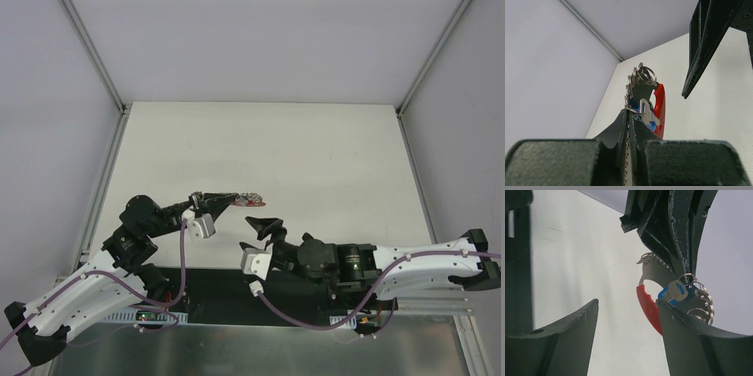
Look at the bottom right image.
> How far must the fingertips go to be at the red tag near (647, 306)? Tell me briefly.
Distance from the claw tips to the red tag near (647, 306) is estimated at 9.4 centimetres.
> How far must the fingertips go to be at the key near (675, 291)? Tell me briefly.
Distance from the claw tips to the key near (675, 291) is estimated at 6.7 centimetres.
